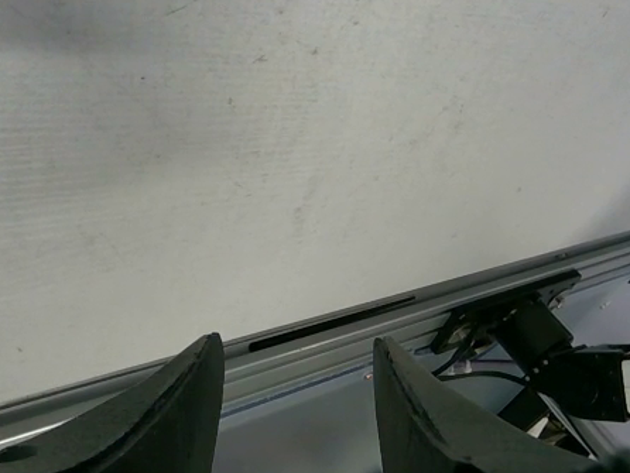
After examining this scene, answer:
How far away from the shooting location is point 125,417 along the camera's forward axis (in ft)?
0.288

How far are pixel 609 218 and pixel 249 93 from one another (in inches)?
17.71

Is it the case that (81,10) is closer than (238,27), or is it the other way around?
(81,10)

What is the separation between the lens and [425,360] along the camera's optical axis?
57.4cm

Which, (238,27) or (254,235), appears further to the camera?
(254,235)

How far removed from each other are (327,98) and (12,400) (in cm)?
22.5

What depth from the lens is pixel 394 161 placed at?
0.308 meters

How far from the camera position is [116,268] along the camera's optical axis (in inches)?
10.21

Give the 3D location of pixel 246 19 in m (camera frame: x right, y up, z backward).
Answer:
(-0.025, 0.078, -0.206)

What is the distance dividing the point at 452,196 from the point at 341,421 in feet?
1.036

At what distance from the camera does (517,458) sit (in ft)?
0.220

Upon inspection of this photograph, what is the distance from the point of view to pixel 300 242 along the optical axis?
0.317 meters

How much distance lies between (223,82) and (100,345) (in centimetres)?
15.9

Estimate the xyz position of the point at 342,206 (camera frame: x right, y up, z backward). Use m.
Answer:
(0.015, 0.016, -0.314)

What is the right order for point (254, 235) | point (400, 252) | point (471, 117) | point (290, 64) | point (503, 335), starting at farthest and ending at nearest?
point (503, 335), point (400, 252), point (471, 117), point (254, 235), point (290, 64)

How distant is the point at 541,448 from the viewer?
0.237 ft

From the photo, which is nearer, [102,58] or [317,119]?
[102,58]

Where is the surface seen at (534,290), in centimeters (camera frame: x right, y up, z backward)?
(22.8, -5.6, -57.0)

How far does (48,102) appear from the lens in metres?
0.189

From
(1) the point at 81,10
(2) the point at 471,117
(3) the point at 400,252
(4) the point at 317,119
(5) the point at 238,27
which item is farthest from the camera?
(3) the point at 400,252

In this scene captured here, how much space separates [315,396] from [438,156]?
264 millimetres

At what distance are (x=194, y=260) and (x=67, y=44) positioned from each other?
0.416ft

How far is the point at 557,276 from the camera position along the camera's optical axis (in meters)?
0.592
